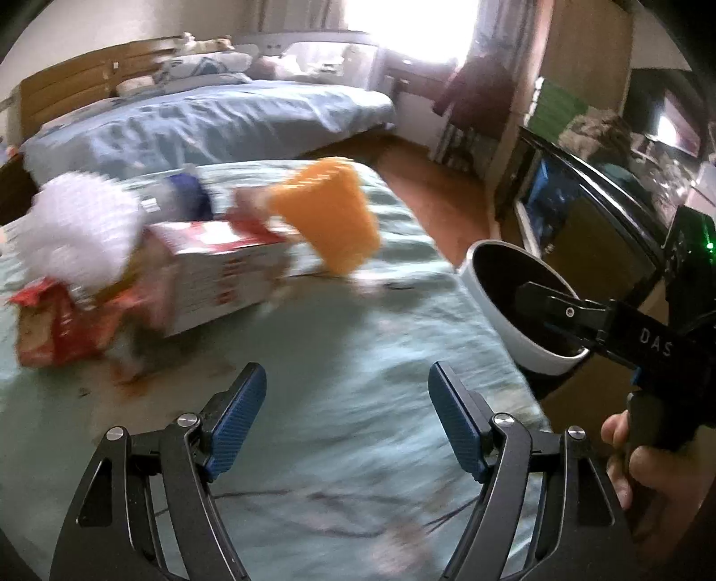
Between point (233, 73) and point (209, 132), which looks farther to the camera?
point (233, 73)

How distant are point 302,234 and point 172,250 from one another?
0.094 metres

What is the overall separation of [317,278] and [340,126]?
1.031 m

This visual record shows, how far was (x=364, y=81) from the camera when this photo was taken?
1.471 m

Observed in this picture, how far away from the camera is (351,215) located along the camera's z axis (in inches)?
6.99

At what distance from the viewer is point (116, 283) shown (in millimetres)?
107

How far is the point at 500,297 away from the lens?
1.238 ft

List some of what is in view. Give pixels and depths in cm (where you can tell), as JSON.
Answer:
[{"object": "pale green tablecloth", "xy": [358, 358], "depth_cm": 16.4}, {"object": "dark glass cabinet", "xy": [581, 197]}, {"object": "red wrapper", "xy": [58, 326]}]

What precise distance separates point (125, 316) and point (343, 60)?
2114 mm

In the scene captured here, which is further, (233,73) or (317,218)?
(233,73)

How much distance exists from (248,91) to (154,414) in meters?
0.845

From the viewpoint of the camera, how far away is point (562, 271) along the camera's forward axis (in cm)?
47.1

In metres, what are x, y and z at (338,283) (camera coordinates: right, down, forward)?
(-0.005, -0.008, 0.203)

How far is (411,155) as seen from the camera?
7.129 ft

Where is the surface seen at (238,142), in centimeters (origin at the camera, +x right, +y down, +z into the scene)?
(-25.6, -36.6, 55.8)

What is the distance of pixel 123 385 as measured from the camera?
11.8cm

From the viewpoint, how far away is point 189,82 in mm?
1087

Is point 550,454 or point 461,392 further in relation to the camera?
point 461,392
